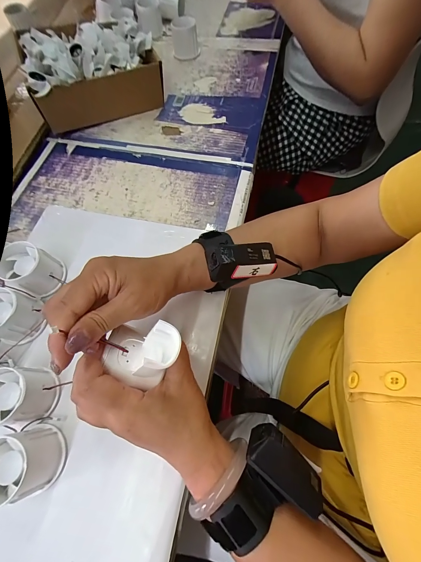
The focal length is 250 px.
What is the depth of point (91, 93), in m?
0.394
